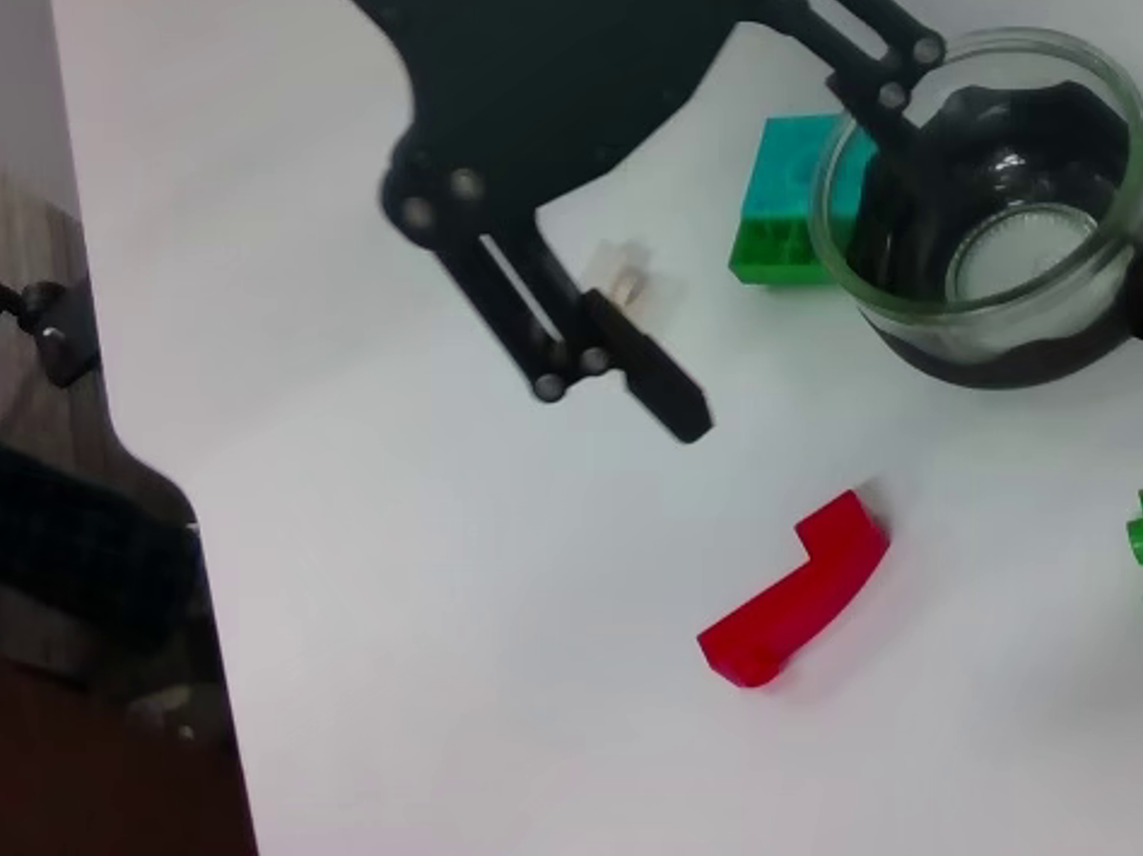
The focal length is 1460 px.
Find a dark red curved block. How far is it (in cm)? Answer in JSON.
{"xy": [753, 640], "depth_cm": 32.2}
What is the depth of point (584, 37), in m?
0.227
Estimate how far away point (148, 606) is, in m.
1.473
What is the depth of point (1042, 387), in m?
0.337
